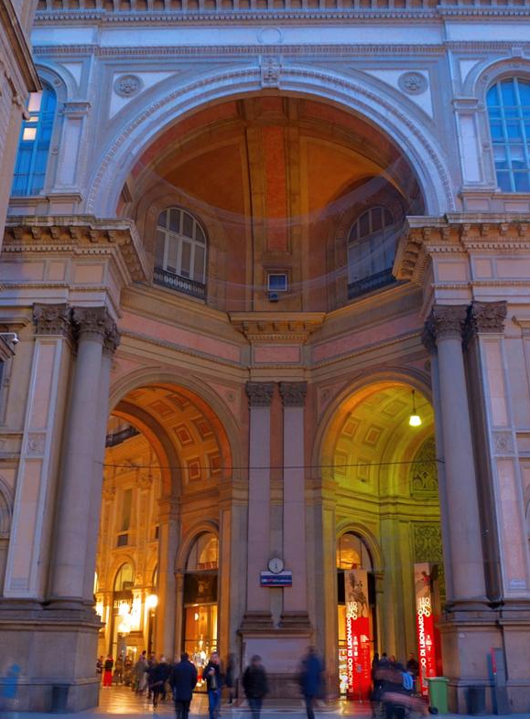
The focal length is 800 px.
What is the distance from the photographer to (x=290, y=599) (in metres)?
25.7

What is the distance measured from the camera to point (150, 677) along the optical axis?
880 inches

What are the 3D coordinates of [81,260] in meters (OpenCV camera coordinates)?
(-5.36, -2.91, 23.43)

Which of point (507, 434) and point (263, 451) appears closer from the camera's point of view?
point (507, 434)

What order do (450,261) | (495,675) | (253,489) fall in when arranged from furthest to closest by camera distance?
(253,489)
(450,261)
(495,675)

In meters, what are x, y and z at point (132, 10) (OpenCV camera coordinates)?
(-4.51, -11.87, 27.13)

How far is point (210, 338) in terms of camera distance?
28.7m

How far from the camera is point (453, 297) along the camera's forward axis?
22.6 meters

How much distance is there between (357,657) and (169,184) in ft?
59.7

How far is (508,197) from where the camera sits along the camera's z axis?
23.7 metres

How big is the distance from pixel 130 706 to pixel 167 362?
35.4ft

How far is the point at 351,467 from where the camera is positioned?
29.8m

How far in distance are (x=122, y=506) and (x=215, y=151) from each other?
19.3 meters

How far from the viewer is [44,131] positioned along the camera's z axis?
25.8m

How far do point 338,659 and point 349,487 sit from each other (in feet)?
19.8

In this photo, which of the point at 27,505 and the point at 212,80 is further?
the point at 212,80

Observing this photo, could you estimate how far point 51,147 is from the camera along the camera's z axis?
2525 centimetres

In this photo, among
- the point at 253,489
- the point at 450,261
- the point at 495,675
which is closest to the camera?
the point at 495,675

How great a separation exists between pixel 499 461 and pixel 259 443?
31.1 ft

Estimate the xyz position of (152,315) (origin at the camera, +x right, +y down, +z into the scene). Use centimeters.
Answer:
(-382, -151, 2711)

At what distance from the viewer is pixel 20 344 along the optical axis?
22.7 metres

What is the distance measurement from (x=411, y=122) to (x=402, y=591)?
16.6 meters

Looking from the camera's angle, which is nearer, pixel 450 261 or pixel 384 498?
pixel 450 261
